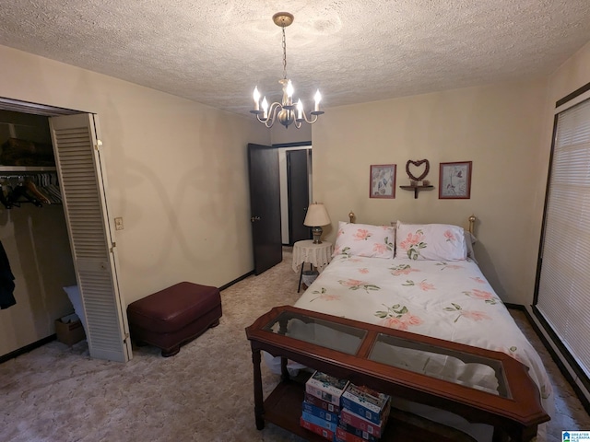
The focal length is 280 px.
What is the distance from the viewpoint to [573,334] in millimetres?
1993

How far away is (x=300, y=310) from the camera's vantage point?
1.83 m

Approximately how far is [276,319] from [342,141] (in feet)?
8.52

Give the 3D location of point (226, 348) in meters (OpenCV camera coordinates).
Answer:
(-0.62, 1.14, 2.47)

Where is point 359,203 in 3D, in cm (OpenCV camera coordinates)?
(84, -22, 362)

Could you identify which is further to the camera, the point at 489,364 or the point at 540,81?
the point at 540,81

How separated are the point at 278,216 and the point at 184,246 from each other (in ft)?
6.18

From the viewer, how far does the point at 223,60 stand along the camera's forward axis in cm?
208

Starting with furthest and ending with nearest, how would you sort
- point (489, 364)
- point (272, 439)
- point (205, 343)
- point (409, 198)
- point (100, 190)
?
point (409, 198), point (205, 343), point (100, 190), point (272, 439), point (489, 364)

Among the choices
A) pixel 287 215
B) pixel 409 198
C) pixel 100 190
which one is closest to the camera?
pixel 100 190

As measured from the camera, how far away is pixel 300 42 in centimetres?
185

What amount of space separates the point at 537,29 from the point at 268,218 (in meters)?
3.54

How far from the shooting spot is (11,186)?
2.37 m

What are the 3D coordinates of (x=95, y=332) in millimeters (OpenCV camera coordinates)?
(-1687, 947, 2332)

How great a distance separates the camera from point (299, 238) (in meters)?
5.67

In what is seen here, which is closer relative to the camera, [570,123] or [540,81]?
[570,123]

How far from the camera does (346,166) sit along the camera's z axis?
362 centimetres

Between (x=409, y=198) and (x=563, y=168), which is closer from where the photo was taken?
(x=563, y=168)

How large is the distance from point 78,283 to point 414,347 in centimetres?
259

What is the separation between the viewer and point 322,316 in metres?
1.75

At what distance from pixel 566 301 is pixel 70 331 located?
418cm

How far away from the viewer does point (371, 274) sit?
2.47m

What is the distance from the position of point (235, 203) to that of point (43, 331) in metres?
2.38
